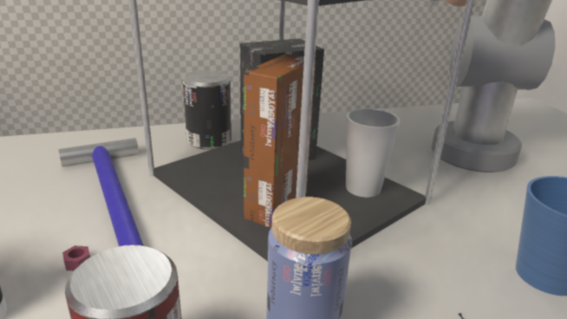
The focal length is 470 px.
For this image, determine the depth of the spot at x=255, y=226.

547 millimetres

The spot at x=125, y=266 is how far from the camera?

323 millimetres

How far does the nut at x=75, y=257 lie from the point of view of this shot?

495 millimetres

